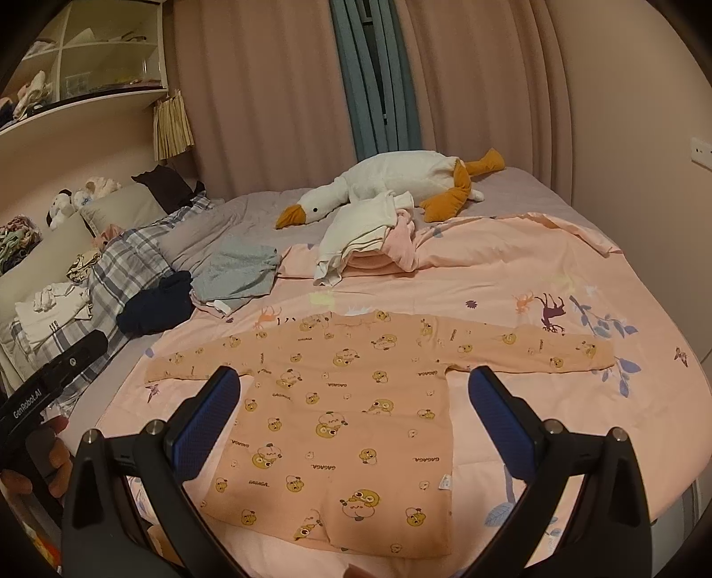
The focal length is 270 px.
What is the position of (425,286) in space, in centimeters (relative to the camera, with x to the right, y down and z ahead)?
(15.9, -0.8, 62.5)

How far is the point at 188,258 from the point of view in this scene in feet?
2.965

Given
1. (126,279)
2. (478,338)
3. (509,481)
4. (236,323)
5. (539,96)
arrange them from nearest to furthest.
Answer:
(509,481), (478,338), (236,323), (126,279), (539,96)

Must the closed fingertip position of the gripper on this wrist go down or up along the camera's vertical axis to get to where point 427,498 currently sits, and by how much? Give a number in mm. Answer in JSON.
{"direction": "down", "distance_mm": 222}

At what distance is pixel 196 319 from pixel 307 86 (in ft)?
4.111

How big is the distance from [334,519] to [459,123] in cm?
153.1

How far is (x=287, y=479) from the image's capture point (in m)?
0.303

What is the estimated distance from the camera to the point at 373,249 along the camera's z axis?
2.086 ft

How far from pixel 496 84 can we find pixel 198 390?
1.700m

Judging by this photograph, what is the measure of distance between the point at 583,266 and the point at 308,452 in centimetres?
75.9

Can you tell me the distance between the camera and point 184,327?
2.163ft

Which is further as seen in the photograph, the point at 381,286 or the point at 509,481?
the point at 381,286

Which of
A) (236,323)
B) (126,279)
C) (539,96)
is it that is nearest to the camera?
(236,323)

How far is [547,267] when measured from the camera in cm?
57.6

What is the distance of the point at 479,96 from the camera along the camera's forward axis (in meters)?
1.016

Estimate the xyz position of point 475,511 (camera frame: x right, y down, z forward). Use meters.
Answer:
(0.144, 0.269, 0.226)

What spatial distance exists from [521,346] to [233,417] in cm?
51.9

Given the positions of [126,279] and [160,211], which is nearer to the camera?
[126,279]

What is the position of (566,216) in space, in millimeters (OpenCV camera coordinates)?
(734, -259, 727)

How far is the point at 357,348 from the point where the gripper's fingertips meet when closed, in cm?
39.0

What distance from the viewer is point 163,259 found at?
2.988ft

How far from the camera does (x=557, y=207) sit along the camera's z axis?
80.2cm

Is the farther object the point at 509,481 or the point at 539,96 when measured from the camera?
the point at 539,96

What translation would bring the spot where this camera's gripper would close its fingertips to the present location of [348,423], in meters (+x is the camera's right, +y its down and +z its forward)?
(-0.015, 0.162, 0.242)

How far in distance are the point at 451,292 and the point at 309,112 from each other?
48.63 inches

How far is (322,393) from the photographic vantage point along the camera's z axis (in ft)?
1.416

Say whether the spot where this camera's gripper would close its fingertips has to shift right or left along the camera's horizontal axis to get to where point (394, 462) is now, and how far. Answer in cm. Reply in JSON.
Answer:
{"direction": "right", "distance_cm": 4.8}
